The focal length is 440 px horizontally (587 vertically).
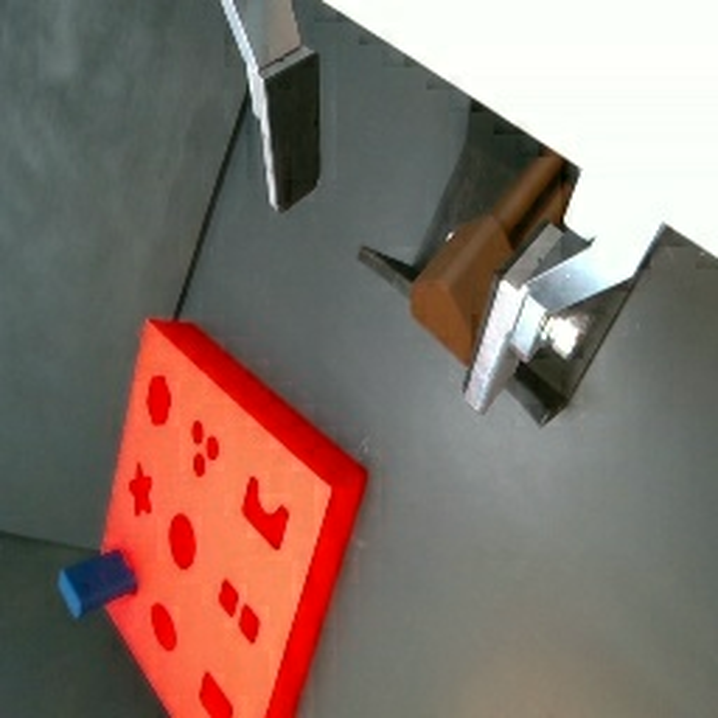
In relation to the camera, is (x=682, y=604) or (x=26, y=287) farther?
(x=26, y=287)

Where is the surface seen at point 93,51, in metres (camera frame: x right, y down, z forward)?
(-0.213, -0.194, 0.362)

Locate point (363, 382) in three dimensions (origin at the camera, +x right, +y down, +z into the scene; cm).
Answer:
(1.0, 1.2, 33.6)

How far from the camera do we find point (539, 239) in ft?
0.33

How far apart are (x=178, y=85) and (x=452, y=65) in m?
0.37

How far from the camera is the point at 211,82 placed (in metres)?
0.38

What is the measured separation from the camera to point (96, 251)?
41.5 cm

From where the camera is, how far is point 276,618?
0.32 metres

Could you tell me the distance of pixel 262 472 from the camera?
32.5 centimetres

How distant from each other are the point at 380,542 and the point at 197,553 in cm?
15.6

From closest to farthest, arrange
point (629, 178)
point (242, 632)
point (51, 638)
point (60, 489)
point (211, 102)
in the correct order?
point (629, 178) → point (242, 632) → point (211, 102) → point (51, 638) → point (60, 489)

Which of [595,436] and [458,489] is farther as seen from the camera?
[458,489]

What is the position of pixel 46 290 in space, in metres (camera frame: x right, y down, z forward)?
(-0.293, -0.052, 0.418)

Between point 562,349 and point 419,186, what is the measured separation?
0.13 meters

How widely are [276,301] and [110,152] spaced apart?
0.591ft

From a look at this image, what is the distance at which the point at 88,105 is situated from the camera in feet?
1.23

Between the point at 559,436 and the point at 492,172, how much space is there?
129mm

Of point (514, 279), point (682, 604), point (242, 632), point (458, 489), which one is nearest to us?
point (514, 279)

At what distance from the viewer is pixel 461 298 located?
20.4 cm

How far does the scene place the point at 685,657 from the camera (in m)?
0.23

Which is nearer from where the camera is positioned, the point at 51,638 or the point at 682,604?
the point at 682,604

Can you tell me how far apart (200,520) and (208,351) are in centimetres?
11.2

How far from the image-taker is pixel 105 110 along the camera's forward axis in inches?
14.85
